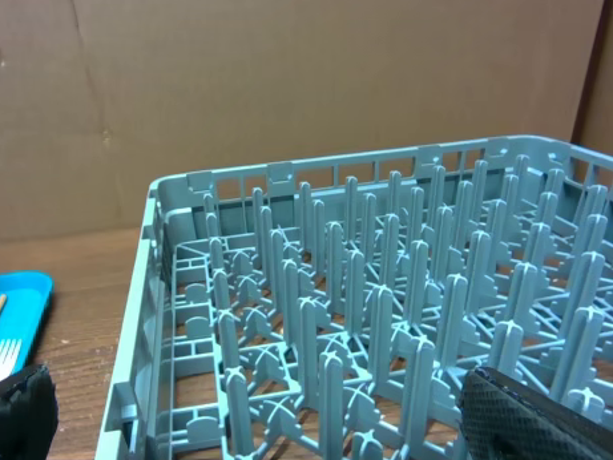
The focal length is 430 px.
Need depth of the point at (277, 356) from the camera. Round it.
about 35 centimetres
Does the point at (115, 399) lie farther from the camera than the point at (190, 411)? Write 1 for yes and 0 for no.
0
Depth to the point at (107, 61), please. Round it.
about 51 centimetres
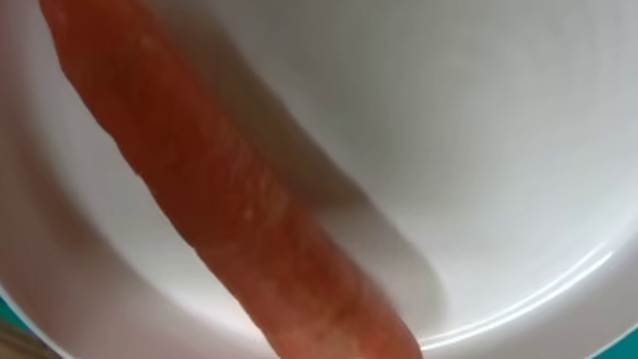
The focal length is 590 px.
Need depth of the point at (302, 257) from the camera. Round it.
about 12 centimetres
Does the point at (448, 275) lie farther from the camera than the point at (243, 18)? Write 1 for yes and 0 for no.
1
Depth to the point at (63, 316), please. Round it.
about 12 centimetres
